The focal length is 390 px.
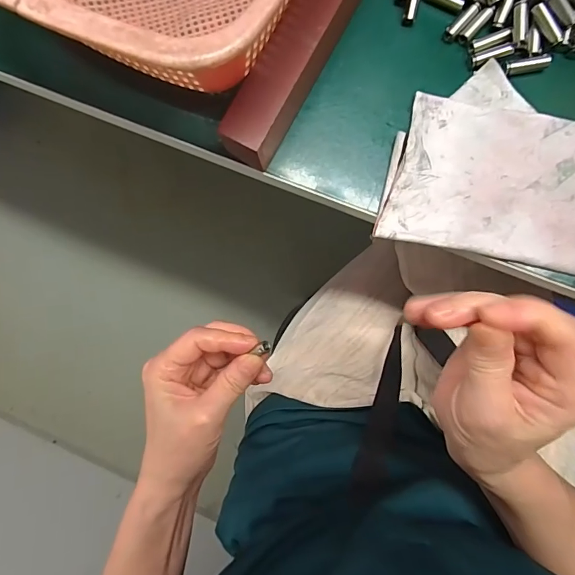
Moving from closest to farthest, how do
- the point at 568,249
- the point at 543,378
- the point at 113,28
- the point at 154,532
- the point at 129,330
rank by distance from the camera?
1. the point at 113,28
2. the point at 543,378
3. the point at 568,249
4. the point at 154,532
5. the point at 129,330

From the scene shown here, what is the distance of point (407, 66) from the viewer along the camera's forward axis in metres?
0.240

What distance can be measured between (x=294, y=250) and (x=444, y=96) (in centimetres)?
93.2

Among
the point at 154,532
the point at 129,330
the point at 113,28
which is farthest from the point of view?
the point at 129,330

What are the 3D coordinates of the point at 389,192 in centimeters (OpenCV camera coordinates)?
(6.0, -5.7, 23.2)

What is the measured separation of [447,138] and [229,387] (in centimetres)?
20.1

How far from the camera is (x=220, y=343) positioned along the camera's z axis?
0.249 metres

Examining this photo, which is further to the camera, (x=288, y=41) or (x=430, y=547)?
(x=430, y=547)

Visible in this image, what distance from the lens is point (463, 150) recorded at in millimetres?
233

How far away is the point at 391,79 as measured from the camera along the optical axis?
0.241 meters

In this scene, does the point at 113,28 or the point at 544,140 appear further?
the point at 544,140

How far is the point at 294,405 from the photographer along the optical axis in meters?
0.400

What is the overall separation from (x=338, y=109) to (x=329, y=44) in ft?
0.141

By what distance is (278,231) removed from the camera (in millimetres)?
1174

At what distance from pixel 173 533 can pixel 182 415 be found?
8.9cm

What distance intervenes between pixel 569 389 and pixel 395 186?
0.422 feet

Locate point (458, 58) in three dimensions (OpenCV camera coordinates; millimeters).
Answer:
(104, -140, 236)

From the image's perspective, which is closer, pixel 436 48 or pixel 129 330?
pixel 436 48

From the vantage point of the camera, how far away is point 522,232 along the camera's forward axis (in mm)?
226

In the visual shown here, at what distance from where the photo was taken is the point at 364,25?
0.240 metres

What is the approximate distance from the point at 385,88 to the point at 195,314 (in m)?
1.028

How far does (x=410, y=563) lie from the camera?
0.685 ft

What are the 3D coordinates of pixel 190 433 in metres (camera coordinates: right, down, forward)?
(-0.058, 0.085, 0.237)
